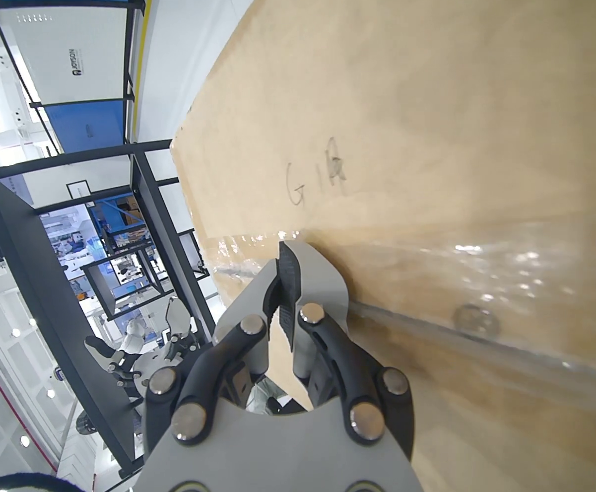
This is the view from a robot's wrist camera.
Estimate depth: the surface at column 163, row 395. Depth: 2.5 inches.
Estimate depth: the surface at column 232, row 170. Depth: 5.6 inches.
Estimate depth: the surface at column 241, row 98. Depth: 4.3 inches.
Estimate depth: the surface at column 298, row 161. Depth: 3.9 inches.
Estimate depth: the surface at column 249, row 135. Depth: 4.6 inches.
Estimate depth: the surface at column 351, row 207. Depth: 3.4 inches.
